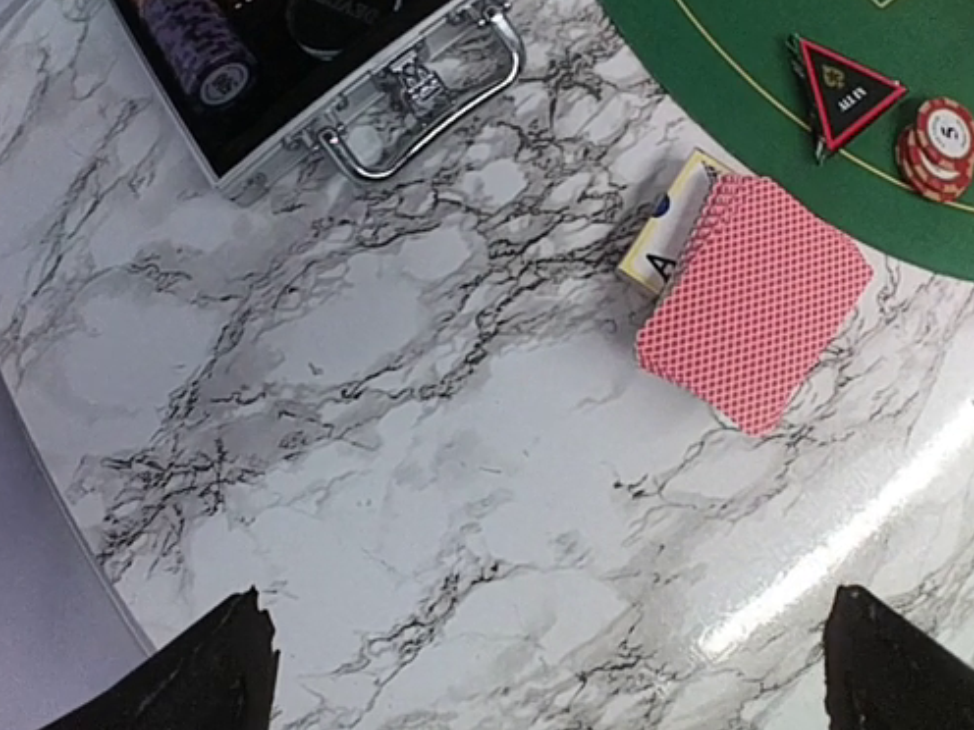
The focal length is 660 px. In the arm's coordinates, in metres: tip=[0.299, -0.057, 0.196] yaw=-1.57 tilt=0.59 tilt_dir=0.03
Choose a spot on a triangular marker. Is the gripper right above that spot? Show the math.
Triangular marker: at (847, 95)
Going straight down, the gripper lands at: (558, 486)
Gap right in the image: about 0.145 m
Gap up in the image: about 0.178 m
Image right, in the arm's axes = (cos(yaw), sin(yaw)) = (cos(-1.57), sin(-1.57)) = (0.001, -1.000)
Image up, in the arm's axes = (-sin(yaw), cos(yaw)) = (1.000, 0.001)
Move = gap right * image right + gap up * image up = 0.145 * (0.001, -1.000) + 0.178 * (1.000, 0.001) = (0.178, -0.145) m
New position = tip + move = (0.299, -0.057) + (0.178, -0.145) = (0.477, -0.202) m
Distance to move = sqrt(0.178^2 + (-0.145)^2) = 0.230 m
Lined up (within 0.02 m)? 0.230 >= 0.02, so no
